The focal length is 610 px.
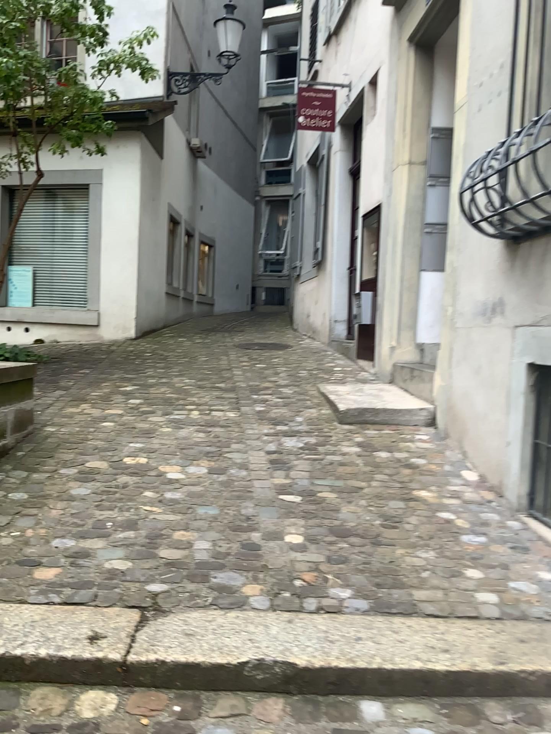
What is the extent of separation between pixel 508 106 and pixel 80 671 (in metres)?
3.20

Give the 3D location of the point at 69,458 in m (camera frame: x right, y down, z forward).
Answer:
(-1.09, 0.53, 3.26)

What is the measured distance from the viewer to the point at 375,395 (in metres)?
4.52

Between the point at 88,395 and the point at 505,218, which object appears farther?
the point at 88,395

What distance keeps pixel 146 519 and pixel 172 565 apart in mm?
390

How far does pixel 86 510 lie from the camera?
2.72m

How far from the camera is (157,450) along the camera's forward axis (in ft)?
11.4

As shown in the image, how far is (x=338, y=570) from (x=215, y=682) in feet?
2.36

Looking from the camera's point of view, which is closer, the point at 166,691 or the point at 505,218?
the point at 166,691

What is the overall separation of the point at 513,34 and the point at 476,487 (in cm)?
240

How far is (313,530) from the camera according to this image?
268 cm

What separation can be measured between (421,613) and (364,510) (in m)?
0.81

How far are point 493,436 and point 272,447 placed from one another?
1.25m

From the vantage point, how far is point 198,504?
285 centimetres

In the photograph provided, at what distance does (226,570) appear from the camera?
7.60 ft

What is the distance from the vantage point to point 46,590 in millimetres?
2135

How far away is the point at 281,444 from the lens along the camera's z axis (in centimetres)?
372

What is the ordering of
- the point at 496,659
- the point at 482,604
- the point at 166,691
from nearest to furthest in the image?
the point at 166,691, the point at 496,659, the point at 482,604

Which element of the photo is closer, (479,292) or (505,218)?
(505,218)

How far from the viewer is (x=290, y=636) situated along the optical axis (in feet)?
6.39

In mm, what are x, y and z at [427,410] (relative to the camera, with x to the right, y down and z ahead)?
(1047, 349, 4184)

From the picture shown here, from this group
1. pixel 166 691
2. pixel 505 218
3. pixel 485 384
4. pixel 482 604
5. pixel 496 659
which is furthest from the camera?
pixel 485 384

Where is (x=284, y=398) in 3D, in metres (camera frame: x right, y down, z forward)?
(0.08, 0.31, 4.74)
